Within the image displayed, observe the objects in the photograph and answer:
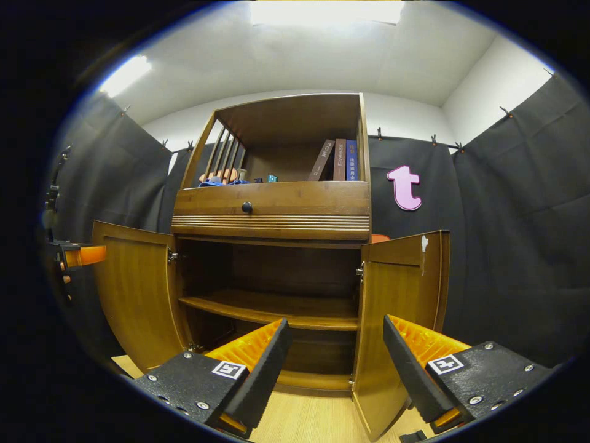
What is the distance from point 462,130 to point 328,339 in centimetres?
221.7

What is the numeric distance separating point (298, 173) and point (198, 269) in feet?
1.915

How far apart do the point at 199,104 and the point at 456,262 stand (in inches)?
117.41

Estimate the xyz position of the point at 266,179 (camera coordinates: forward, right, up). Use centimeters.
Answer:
(86.3, -13.2, 20.8)

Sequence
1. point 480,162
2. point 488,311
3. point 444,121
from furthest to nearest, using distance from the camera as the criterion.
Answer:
point 444,121, point 480,162, point 488,311

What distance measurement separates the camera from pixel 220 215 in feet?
1.514

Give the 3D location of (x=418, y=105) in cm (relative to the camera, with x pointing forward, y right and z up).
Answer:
(153.8, 130.1, 152.8)

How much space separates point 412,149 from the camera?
0.862 m

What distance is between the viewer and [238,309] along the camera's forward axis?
493 millimetres

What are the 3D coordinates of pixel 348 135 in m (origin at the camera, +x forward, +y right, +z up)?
(0.751, 0.211, 0.423)

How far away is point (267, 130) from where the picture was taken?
79.6 cm

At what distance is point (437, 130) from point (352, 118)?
153.7 centimetres

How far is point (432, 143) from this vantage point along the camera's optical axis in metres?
0.862

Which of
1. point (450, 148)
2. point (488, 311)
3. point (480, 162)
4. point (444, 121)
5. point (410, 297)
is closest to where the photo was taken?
point (410, 297)

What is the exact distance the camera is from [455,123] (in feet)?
4.273

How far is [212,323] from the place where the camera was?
636 millimetres

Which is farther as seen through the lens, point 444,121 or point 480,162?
point 444,121

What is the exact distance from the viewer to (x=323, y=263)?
2.468 ft

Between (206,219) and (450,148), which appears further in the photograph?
(450,148)

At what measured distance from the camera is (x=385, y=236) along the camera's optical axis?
732 millimetres

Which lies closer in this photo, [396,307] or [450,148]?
[396,307]

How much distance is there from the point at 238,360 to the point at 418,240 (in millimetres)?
174

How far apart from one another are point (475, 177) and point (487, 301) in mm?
698
